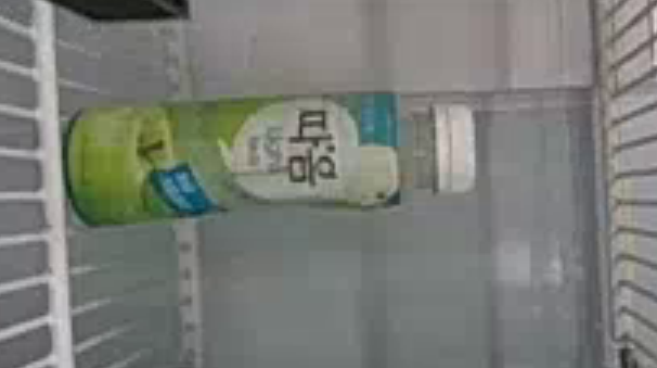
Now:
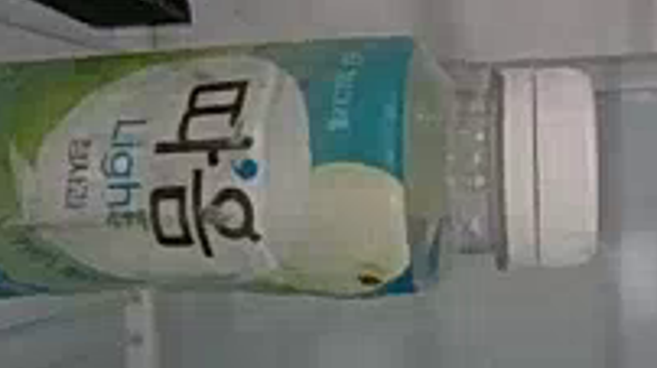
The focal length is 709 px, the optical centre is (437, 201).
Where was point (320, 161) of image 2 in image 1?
[362, 144]
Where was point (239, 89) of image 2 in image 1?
[322, 114]
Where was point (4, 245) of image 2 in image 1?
[216, 184]
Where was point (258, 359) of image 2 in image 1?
[263, 288]
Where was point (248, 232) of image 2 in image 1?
[332, 175]
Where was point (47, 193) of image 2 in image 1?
[240, 160]
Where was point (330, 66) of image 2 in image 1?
[360, 104]
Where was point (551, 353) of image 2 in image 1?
[454, 273]
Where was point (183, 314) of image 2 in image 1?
[210, 260]
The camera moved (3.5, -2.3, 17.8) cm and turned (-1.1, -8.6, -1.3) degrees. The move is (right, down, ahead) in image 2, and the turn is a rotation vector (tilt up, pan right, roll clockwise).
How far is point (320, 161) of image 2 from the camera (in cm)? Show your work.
Same point in image 1: (362, 144)
Lens distortion: small
Corrected for the turn = (362, 144) rotated by (1.1, 8.6, 1.3) degrees = (470, 130)
Parallax in x = 470 − 320 = 150 px
Pixels from centre = 470 − 437 = 33 px
Depth = (focal length × move right − pixels from centre × move ahead) ÷ parallax = (709 × 3.5 − 33 × 17.8) ÷ 150 = (2481.5 − 587.4) ÷ 150 = 1894.1 ÷ 150 = 12.6 cm
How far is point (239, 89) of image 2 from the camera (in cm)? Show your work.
Same point in image 1: (322, 114)
Lens distortion: small
Corrected for the turn = (322, 114) rotated by (1.1, 8.6, 1.3) degrees = (431, 100)
Parallax in x = 431 − 239 = 192 px
Pixels from centre = 431 − 437 = -6 px
Depth = (focal length × move right − pixels from centre × move ahead) ÷ parallax = (709 × 3.5 − (-6) × 17.8) ÷ 192 = (2481.5 − (-106.8)) ÷ 192 = 2588.3 ÷ 192 = 13.5 cm
